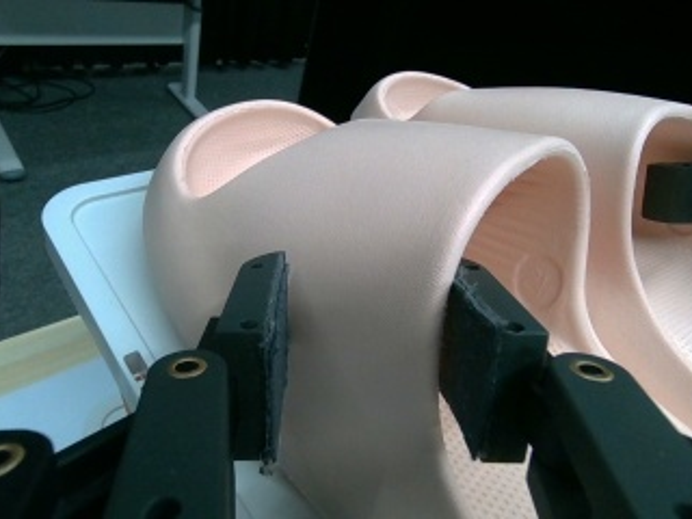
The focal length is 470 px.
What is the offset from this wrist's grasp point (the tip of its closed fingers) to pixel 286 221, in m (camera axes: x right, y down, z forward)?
(-0.018, -0.016, 0.002)

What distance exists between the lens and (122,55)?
198.5 cm

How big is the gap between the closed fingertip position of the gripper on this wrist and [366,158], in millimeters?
33

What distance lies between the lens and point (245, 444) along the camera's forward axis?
75mm

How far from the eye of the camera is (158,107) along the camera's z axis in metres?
1.88

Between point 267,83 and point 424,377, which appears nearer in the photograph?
point 424,377

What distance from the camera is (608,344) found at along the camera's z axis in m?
0.17

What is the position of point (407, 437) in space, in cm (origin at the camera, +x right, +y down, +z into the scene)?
(1.2, 3.5, 9.3)

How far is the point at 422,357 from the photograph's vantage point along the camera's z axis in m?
0.09

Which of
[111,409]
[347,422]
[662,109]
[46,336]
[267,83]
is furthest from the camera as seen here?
[267,83]

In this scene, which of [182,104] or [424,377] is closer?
[424,377]

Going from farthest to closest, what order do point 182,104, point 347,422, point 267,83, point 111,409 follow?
point 267,83
point 182,104
point 111,409
point 347,422

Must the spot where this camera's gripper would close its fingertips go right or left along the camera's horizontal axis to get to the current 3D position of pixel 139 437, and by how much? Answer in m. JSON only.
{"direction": "left", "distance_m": 0.028}

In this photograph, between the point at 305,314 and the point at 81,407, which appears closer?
the point at 305,314

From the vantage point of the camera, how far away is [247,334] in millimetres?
72

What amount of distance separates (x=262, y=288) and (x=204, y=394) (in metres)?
0.03

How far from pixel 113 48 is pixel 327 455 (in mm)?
2297

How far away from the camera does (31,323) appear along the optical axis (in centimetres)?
103.4

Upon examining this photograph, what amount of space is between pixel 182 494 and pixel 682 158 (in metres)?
0.22

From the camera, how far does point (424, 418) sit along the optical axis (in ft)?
0.29

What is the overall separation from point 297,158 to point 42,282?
123.8cm

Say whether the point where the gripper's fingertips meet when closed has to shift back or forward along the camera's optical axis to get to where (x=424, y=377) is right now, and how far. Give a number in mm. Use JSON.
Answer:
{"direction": "back", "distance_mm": 26}

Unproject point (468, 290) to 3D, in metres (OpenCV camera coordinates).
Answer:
(0.022, 0.006, 0.085)

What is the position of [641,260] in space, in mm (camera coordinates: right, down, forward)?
(124, 0, 204)

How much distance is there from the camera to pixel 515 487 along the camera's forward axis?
106mm

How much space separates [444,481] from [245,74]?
2570 millimetres
